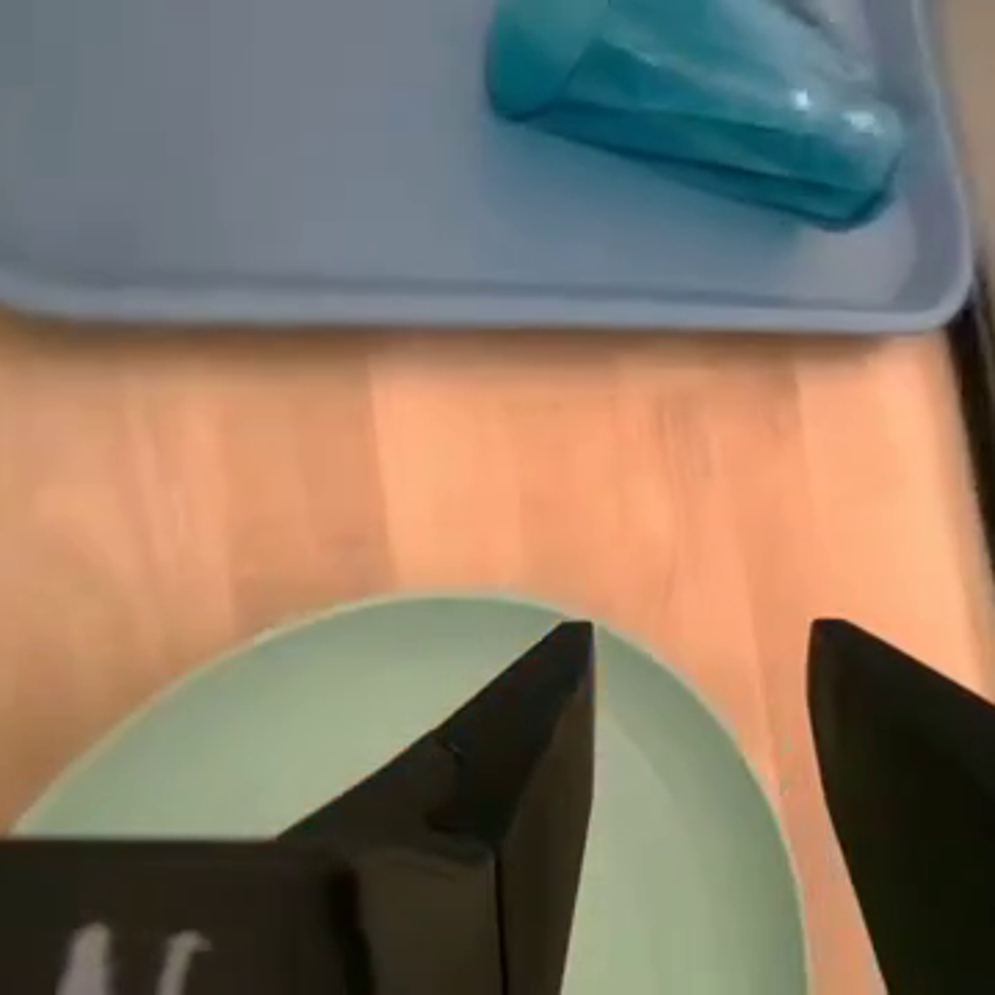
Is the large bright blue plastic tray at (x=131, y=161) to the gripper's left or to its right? left
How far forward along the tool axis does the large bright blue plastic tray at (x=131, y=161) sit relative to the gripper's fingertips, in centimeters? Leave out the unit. 16.9
